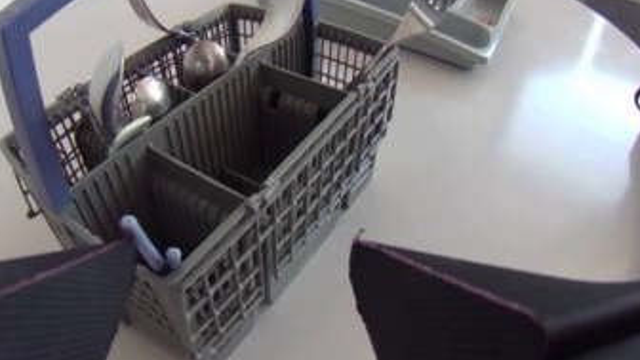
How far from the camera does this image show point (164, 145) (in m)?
0.221

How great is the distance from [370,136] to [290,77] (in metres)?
0.069

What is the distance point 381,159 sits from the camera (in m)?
0.377

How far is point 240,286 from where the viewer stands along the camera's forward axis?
0.199 m

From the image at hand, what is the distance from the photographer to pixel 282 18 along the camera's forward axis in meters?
0.253

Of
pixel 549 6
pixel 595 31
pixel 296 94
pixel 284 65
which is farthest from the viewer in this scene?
pixel 549 6

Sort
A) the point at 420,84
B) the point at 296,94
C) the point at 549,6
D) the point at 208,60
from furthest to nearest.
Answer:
the point at 549,6, the point at 420,84, the point at 296,94, the point at 208,60

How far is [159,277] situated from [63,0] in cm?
11.1

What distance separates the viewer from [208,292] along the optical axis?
171mm

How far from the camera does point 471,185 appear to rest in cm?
35.8

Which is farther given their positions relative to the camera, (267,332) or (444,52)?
(444,52)

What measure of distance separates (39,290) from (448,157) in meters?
0.366

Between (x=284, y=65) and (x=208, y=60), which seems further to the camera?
(x=284, y=65)

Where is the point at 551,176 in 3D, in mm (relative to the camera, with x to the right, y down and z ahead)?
(221, 1, 370)

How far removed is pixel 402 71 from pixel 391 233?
232 mm

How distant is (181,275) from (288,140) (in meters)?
0.157

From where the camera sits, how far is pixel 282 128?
0.950 ft

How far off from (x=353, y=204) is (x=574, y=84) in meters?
0.373

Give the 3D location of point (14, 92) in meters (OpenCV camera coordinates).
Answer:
(-0.108, -0.030, 0.123)

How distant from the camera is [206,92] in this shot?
0.235 metres

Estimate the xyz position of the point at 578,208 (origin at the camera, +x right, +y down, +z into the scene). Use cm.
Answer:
(23.6, 3.1, 34.2)

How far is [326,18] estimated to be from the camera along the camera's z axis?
1.747 feet

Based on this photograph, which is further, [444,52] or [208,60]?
[444,52]
